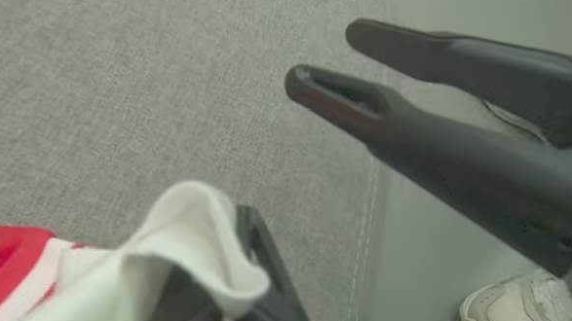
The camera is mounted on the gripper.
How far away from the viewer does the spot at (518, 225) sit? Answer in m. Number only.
0.110

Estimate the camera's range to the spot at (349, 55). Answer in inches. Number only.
11.2

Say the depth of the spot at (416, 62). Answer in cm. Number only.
16.8

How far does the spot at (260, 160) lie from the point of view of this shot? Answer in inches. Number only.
8.2

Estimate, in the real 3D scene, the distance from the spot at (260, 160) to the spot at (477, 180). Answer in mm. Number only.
109

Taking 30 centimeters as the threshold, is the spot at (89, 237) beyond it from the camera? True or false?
False

